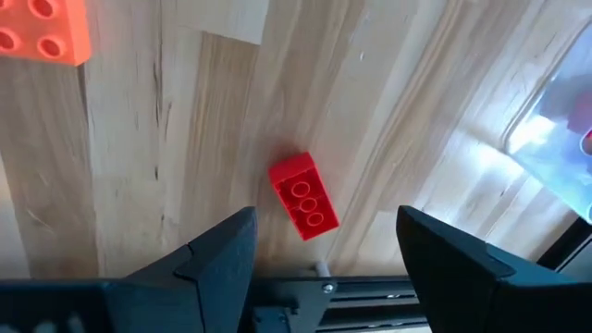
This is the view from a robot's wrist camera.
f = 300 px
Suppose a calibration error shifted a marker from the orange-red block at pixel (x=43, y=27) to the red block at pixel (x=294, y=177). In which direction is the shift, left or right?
right
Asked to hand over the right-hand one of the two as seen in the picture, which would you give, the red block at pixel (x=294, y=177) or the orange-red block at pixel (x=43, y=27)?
the red block
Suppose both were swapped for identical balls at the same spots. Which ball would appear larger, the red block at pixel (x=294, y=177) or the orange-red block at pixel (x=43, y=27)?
the orange-red block
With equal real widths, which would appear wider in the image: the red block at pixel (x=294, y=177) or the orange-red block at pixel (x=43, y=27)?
the orange-red block
